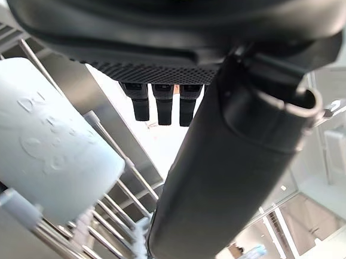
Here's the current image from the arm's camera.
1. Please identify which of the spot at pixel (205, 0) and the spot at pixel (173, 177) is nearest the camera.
That's the spot at pixel (205, 0).
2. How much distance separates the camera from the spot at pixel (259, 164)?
Around 53 millimetres.
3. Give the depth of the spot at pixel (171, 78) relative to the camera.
Approximately 79 millimetres.
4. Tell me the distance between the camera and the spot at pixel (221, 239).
The spot at pixel (221, 239) sits about 73 millimetres away.
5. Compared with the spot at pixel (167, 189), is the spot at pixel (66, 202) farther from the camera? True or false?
true
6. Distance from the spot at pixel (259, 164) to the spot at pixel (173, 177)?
I'd say 32 millimetres.
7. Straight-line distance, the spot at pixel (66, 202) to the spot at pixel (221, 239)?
Close to 119 millimetres.
